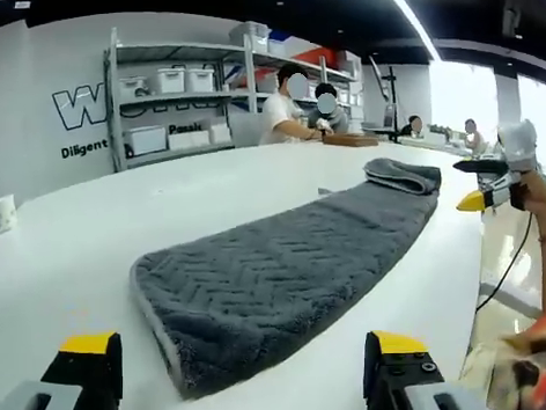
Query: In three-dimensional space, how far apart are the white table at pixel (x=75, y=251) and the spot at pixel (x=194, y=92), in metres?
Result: Looks like 2.26 metres.
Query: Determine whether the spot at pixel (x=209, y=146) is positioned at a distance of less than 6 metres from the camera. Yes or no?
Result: yes
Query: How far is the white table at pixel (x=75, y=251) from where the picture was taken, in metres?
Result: 0.25 metres.
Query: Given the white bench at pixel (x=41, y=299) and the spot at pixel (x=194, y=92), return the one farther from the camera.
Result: The spot at pixel (x=194, y=92).
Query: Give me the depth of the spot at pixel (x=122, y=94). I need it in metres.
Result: Estimated at 1.76 metres.
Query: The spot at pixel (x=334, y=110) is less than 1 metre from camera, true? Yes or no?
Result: no
